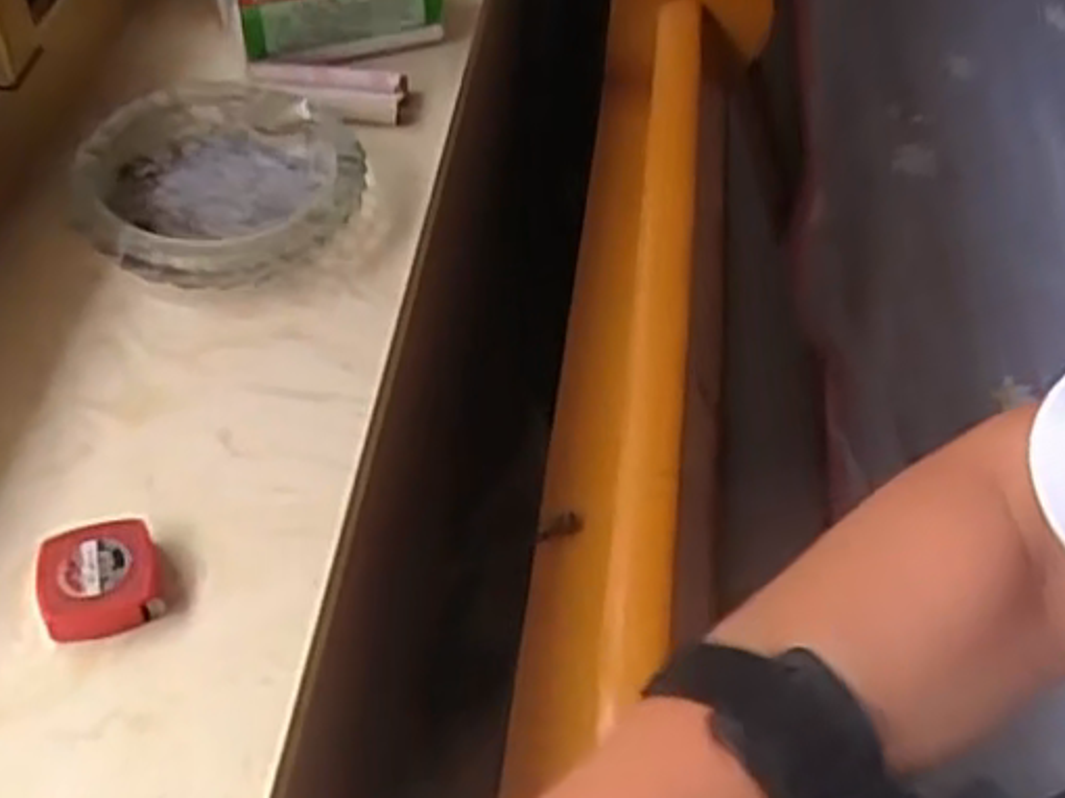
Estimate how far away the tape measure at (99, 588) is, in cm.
52.3
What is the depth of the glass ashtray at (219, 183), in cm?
69.7
